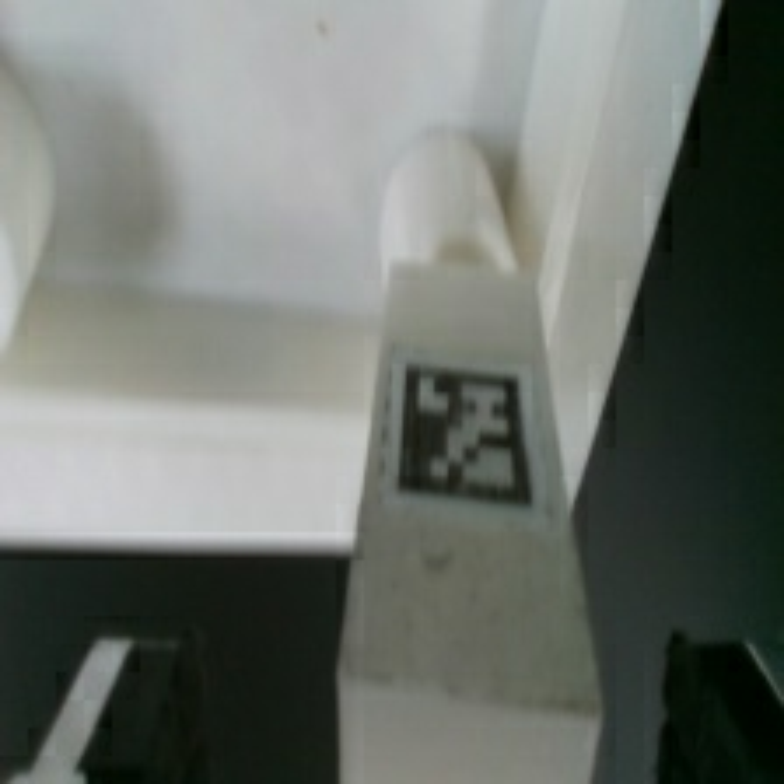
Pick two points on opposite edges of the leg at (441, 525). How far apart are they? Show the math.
Physical span ≈ 3.1 cm
Edge pixels: (358, 525), (572, 525)
Span in the image = 572 - 358 = 214 px
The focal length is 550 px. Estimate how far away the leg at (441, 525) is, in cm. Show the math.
Depth = focal length * physical span / span in the image = 550 * 3.1 / 214 = 8.0 cm
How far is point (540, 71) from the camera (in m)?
0.139
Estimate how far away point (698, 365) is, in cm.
19.0
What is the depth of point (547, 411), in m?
0.095
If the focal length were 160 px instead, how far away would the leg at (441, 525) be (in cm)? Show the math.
Depth = focal length * physical span / span in the image = 160 * 3.1 / 214 = 2.3 cm
